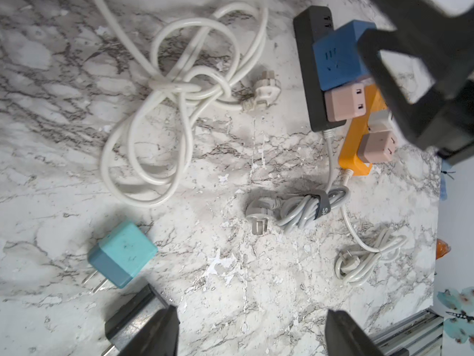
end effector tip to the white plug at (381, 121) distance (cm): 39.1
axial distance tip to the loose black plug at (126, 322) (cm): 8.5
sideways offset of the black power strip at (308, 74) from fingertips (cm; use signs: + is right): 8.6
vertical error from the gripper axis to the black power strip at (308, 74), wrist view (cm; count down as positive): -5.9
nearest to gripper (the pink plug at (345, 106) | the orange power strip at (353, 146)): pink plug
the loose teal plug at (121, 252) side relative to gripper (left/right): left
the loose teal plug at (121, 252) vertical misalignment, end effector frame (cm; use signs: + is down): 6.5
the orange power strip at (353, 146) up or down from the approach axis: down
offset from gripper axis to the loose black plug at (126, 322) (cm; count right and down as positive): -11.6, 12.2
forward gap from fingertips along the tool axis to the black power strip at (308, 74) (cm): 32.4
